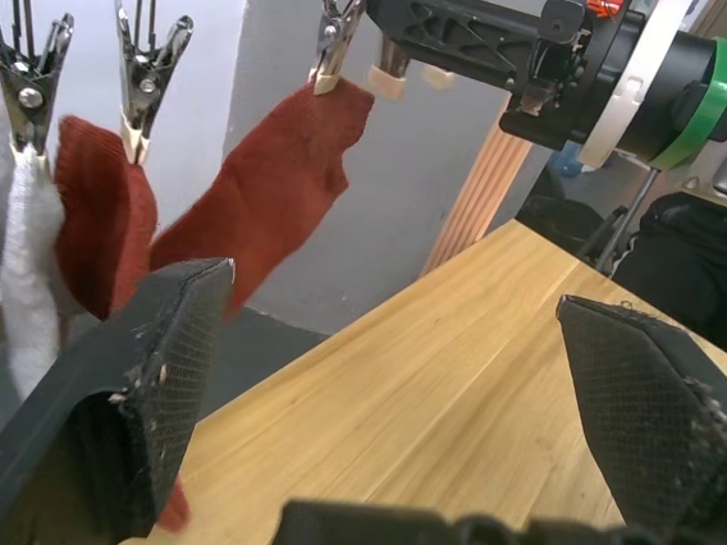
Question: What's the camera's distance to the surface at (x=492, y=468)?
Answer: approximately 358 millimeters

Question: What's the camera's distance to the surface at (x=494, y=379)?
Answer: approximately 434 millimeters

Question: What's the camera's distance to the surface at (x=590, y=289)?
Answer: approximately 589 millimeters

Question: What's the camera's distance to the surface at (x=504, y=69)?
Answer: approximately 192 millimeters

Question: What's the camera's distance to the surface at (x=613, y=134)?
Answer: approximately 189 millimeters

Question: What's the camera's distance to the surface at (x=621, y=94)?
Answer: approximately 180 millimeters

